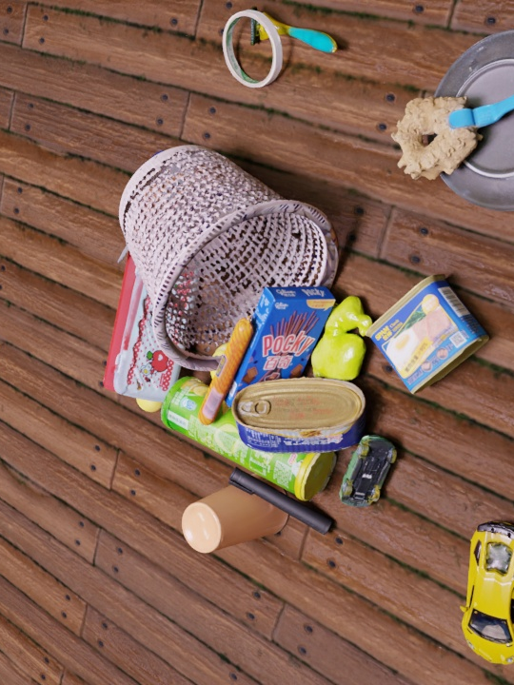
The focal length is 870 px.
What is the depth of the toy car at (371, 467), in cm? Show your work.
Edge pixels: (382, 437), (352, 506)
Real size parallel to the image plane ≈ 8.4 cm
Apparent size = √((382 − 352)² + (506 − 437)²) = 75 px
Depth = focal length × real size ÷ apparent size = 870 × 8.4 ÷ 75 = 97.4 cm
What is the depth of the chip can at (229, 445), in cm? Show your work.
Edge pixels: (166, 395), (328, 483)
Real size parallel to the image plane ≈ 22.0 cm
Apparent size = √((328 − 166)² + (483 − 395)²) = 184 px
Depth = focal length × real size ÷ apparent size = 870 × 22.0 ÷ 184 = 104.0 cm
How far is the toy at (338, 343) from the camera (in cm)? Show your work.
Edge pixels: (355, 295), (328, 378)
Real size parallel to the image plane ≈ 9.9 cm
Apparent size = √((355 − 328)² + (378 − 295)²) = 87 px
Depth = focal length × real size ÷ apparent size = 870 × 9.9 ÷ 87 = 99.0 cm
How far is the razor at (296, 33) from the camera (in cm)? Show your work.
Edge pixels: (250, 31), (336, 42)
Real size parallel to the image plane ≈ 9.9 cm
Apparent size = √((336 − 250)² + (42 − 31)²) = 87 px
Depth = focal length × real size ÷ apparent size = 870 × 9.9 ÷ 87 = 99.0 cm
